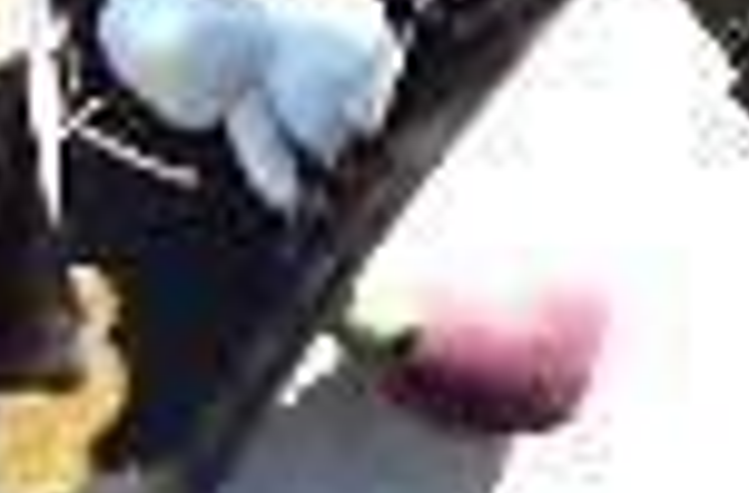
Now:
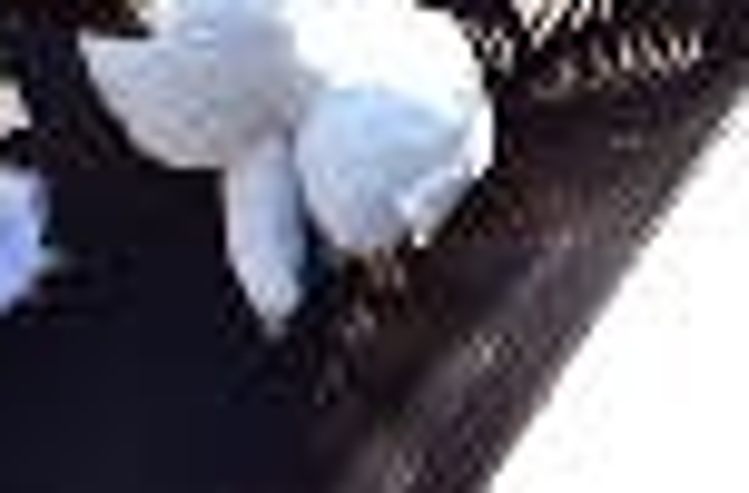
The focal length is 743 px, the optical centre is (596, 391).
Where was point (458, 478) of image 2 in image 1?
[358, 260]
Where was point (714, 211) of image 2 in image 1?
[608, 132]
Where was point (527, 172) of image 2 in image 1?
[435, 87]
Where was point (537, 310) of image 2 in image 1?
[418, 160]
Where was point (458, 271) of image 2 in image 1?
[383, 154]
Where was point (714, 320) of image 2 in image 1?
[610, 219]
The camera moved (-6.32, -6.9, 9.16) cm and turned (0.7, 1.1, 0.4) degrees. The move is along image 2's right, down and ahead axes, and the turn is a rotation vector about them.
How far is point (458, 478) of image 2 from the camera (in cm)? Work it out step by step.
Same point in image 1: (358, 260)
Lens distortion: too large to triangulate
Depth ≈ 18.6 cm
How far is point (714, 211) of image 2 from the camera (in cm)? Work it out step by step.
Same point in image 1: (608, 132)
Lens distortion: too large to triangulate
Depth ≈ 37.6 cm
